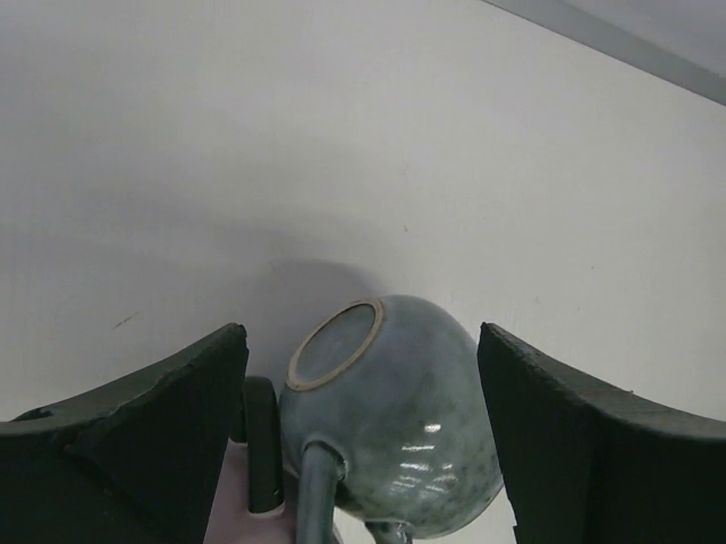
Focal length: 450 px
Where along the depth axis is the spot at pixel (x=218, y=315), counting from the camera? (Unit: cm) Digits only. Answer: 22.1
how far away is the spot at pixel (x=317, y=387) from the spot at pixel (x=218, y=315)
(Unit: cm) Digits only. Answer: 8.0
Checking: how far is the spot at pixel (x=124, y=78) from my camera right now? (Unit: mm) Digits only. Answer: 199
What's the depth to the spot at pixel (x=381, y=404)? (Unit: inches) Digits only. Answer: 6.2
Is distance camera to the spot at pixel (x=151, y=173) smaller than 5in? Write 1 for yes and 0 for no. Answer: 0
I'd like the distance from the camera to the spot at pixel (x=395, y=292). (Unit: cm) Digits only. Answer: 25.8
